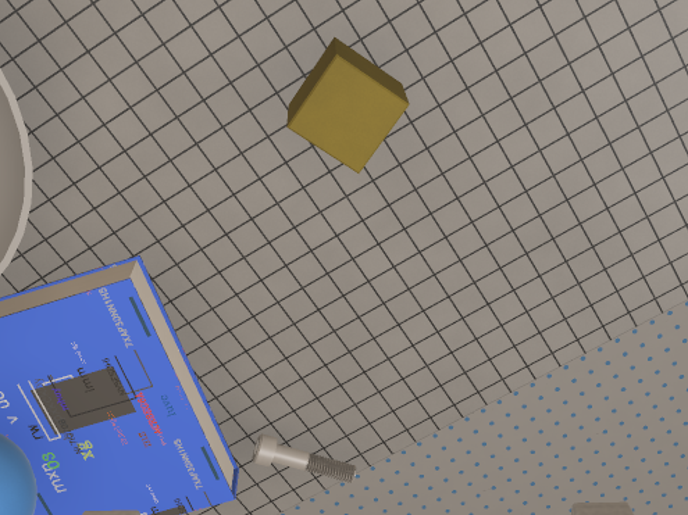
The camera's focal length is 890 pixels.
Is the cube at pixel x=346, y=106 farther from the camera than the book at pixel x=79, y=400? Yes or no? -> no
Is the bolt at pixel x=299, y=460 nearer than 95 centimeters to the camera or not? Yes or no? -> yes
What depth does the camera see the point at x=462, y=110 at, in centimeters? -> about 39.9 centimeters
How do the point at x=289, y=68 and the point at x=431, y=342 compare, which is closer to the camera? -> the point at x=289, y=68
